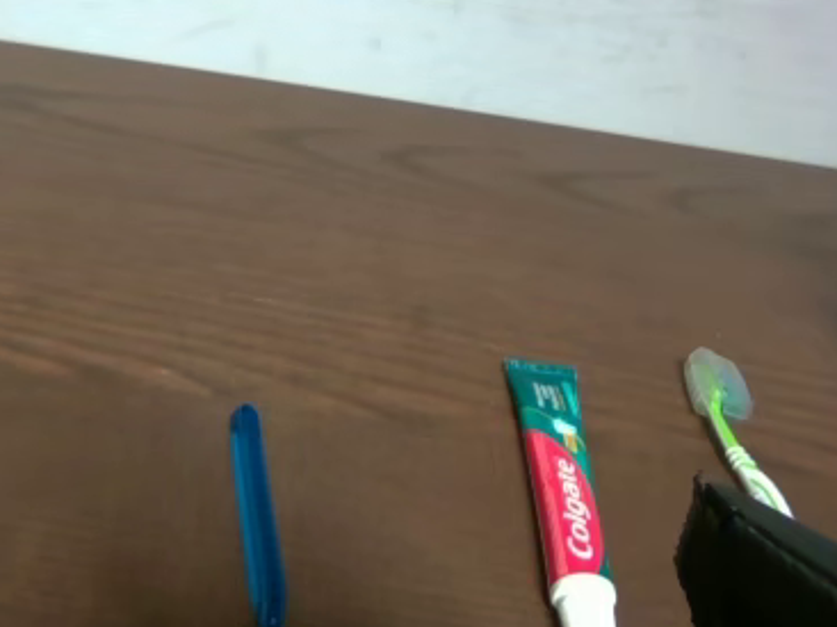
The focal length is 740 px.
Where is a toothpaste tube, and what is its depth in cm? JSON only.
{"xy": [543, 381], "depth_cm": 34.0}
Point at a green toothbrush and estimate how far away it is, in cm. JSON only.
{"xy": [721, 397], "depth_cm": 34.7}
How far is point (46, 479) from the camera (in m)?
0.276
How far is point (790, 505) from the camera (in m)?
0.316
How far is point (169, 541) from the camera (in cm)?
26.3
